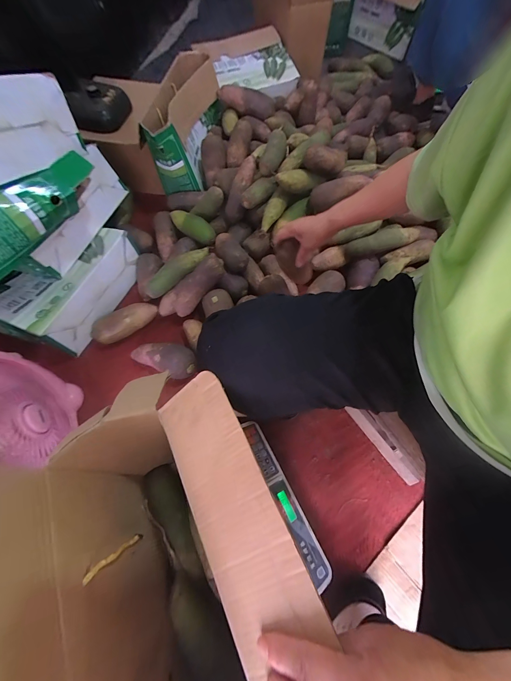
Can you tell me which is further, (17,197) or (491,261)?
(17,197)

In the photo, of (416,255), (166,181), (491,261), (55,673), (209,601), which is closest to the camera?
(491,261)

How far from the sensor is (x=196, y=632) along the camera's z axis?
0.37 metres

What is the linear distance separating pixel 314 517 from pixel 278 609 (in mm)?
423

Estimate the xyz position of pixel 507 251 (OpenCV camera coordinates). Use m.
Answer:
(0.164, -0.058, 0.178)

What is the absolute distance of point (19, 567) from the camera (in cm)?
22.5

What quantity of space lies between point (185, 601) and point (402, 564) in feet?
1.39

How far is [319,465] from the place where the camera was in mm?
623

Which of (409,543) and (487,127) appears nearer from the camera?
(487,127)

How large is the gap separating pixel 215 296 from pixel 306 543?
0.57 metres

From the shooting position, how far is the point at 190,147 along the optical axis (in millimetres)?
921

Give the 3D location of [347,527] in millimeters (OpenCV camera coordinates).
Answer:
(193, 391, 570)

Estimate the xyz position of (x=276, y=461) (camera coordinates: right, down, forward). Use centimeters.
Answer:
(4.6, 26.6, 60.1)

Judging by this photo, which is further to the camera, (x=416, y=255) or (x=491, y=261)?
(x=416, y=255)

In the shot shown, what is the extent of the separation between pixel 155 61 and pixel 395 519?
208.3 centimetres

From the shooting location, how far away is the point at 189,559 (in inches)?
17.06

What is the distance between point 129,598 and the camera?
1.158ft

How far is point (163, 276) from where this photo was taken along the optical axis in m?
0.74

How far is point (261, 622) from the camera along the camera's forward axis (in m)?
0.21

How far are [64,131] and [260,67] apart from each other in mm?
918

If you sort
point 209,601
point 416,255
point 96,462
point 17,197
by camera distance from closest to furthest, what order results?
point 96,462 < point 209,601 < point 17,197 < point 416,255

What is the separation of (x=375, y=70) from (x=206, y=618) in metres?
1.94

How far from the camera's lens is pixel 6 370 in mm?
541
